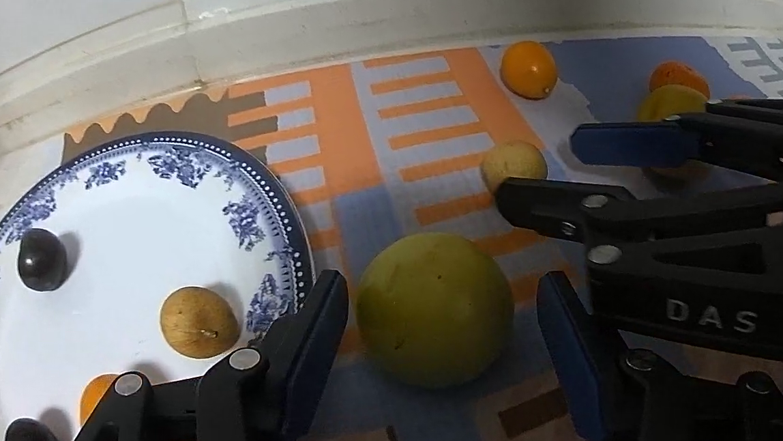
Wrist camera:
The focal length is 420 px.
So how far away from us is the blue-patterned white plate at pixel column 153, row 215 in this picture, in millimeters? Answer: 166 millimeters
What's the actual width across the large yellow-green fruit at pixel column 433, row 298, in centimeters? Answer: 4.6 centimeters
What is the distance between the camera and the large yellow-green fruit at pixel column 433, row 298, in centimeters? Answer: 10.7 centimeters
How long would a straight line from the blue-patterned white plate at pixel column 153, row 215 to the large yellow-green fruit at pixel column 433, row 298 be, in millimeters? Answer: 149 millimeters
